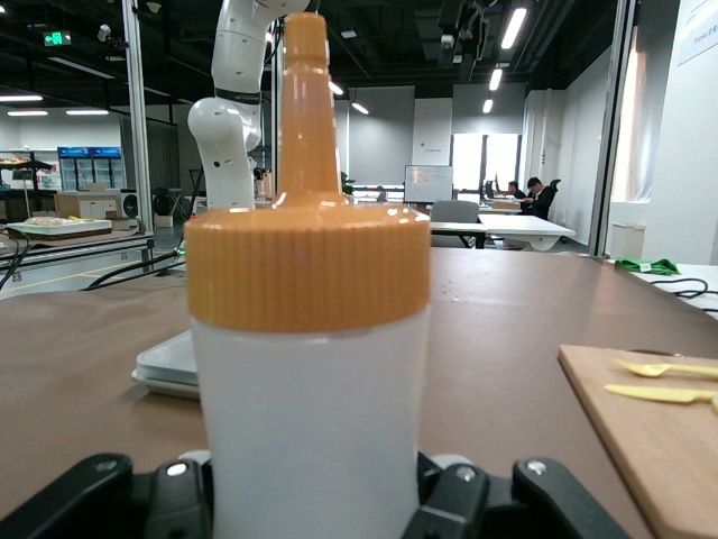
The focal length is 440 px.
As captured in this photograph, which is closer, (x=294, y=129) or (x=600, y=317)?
(x=294, y=129)

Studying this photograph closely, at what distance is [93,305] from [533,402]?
0.706 metres

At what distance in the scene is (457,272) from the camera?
1.145 metres

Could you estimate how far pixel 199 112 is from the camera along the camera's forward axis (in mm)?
895

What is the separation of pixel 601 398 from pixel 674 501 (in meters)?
0.147

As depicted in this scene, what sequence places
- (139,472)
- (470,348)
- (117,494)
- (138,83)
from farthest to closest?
(138,83), (470,348), (139,472), (117,494)

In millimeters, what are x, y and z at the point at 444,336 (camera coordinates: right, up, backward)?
(123, -96, -645)

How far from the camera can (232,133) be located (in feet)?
3.072

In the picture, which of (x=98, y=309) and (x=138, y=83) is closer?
(x=98, y=309)

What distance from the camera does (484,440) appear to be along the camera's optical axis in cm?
37.6

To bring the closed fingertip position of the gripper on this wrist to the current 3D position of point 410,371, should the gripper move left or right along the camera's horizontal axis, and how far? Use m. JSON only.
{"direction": "right", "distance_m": 0.020}

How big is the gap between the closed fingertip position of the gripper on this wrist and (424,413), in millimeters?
276

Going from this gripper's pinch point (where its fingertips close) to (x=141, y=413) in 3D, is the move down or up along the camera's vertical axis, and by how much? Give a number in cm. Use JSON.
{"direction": "down", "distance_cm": 7.4}

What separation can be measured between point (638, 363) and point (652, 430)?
0.522 feet

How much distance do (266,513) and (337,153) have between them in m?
0.073

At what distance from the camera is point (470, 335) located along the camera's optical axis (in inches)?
25.74

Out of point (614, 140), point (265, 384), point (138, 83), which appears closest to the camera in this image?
point (265, 384)

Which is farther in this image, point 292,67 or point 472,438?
point 472,438

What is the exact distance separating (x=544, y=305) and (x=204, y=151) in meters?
0.781

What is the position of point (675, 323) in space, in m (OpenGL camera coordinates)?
(0.531, -0.089, -0.728)

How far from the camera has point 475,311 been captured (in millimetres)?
781

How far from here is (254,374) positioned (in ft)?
0.249

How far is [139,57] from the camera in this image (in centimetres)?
170.3

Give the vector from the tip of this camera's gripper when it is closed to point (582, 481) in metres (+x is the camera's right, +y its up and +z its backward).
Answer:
(0.178, -0.099, -0.162)

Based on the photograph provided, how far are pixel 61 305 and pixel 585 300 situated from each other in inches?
38.23

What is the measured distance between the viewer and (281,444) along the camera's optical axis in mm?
78

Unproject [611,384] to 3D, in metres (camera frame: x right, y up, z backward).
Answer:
(0.263, -0.119, -0.453)
